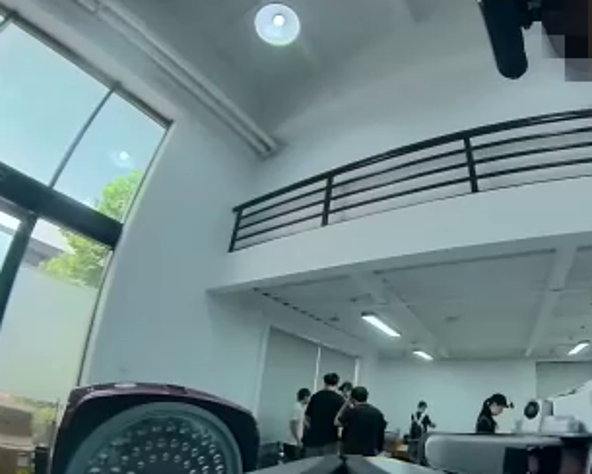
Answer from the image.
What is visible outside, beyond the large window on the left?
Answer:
A green tree beneath the sky
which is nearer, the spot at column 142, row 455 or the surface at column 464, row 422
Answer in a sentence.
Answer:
Of the spot at column 142, row 455 and the surface at column 464, row 422, the camera is closer to the spot at column 142, row 455.
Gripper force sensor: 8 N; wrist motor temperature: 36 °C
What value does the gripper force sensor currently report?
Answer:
The gripper force sensor reports 8 N.
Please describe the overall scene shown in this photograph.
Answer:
The photograph shows a tall, white-walled indoor space with a large window on the left and a railed upper level. Several people, many in dark clothing, are gathered in the area beneath the upper level, which is lit by ceiling lights. A dark, rounded object with a dotted circular face appears in the lower left foreground.
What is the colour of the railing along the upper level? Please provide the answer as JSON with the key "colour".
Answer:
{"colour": "black"}
